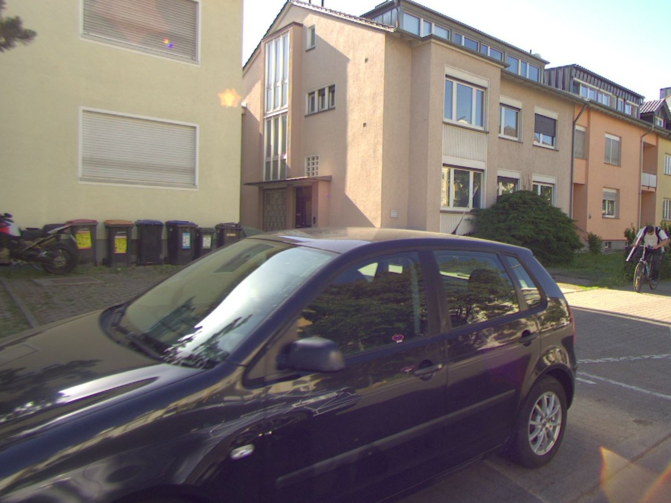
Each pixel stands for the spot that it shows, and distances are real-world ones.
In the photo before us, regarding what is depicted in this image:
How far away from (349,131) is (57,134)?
9978 millimetres

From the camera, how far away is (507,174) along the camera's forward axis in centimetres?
2150

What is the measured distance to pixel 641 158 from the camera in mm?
29464

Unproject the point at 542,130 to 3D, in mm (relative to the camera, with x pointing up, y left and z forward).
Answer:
(5590, -9925, 23097)

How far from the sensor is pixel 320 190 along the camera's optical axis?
1954 cm

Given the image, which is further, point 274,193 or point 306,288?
point 274,193

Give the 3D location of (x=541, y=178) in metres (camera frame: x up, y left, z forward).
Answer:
(3.35, -9.90, 23.16)

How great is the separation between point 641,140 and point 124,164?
29700 mm

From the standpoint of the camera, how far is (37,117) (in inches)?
441

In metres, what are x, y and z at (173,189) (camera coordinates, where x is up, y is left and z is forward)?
(1.53, 4.13, 13.05)

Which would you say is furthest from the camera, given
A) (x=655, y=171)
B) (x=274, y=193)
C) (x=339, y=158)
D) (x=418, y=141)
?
(x=655, y=171)

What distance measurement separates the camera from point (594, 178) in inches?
1023

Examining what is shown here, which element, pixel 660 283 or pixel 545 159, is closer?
pixel 660 283

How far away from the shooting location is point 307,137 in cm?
2102

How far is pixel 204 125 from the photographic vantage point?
1340 cm

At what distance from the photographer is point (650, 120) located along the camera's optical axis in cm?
2825

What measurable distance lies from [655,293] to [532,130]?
43.5ft

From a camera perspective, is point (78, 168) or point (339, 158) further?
point (339, 158)

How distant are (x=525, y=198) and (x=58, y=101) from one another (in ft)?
49.9

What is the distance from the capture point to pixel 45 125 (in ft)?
37.1

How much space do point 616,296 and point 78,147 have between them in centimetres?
1240

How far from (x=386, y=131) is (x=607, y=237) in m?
17.3

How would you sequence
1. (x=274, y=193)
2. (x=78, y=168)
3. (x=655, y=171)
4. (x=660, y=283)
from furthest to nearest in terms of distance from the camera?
(x=655, y=171) > (x=274, y=193) > (x=660, y=283) > (x=78, y=168)
